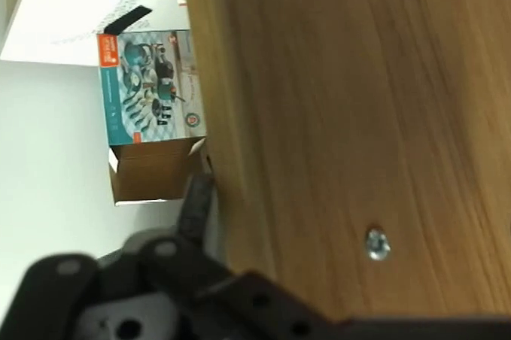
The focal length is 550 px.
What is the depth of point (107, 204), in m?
1.477
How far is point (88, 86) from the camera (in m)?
1.551
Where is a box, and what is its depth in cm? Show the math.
Location: (148, 65)
Endpoints: (145, 31), (163, 200)
Span in the image = √((163 − 145)² + (200 − 31)²) = 170 px
Real span ≈ 42.1 cm
Depth = focal length × real span / span in the image = 550 × 42.1 / 170 = 136.2 cm
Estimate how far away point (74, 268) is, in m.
0.107
